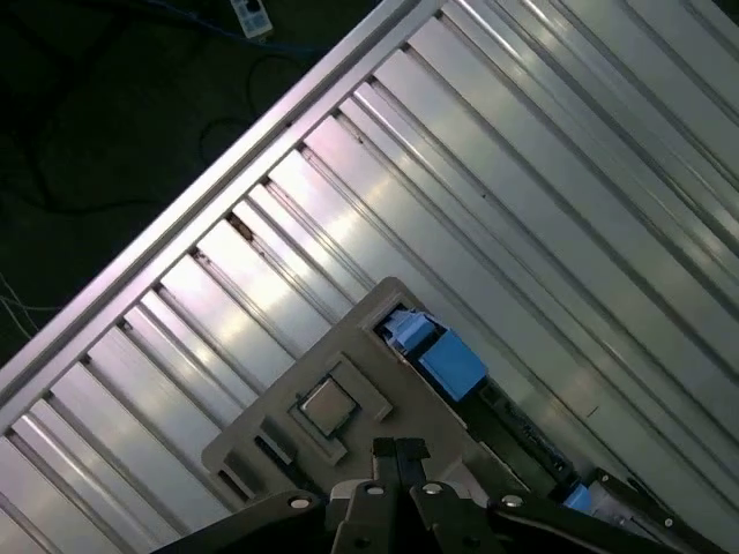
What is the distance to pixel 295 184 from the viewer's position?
0.369 meters

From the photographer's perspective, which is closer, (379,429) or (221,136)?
(379,429)

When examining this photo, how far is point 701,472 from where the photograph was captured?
1.222 ft

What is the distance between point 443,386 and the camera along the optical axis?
20.4cm

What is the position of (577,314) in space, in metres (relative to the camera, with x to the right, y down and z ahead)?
(0.173, 0.026, 0.373)

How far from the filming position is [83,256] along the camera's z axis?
46.65 inches

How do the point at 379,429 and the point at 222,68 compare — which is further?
the point at 222,68

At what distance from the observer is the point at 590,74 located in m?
0.382

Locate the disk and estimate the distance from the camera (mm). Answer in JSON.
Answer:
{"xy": [453, 366], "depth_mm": 208}

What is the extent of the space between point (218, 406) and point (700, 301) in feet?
1.323

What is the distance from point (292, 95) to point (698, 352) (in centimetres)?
39.5

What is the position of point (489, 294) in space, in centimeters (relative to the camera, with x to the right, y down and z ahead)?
(9.9, 1.0, 37.1)

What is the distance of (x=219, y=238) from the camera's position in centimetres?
36.5

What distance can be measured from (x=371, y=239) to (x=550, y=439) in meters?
0.216

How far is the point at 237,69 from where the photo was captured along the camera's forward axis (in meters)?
1.207

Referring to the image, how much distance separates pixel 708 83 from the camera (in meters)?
0.385

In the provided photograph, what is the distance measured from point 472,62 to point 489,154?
7.8 cm

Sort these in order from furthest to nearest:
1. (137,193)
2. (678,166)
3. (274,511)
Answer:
(137,193), (678,166), (274,511)
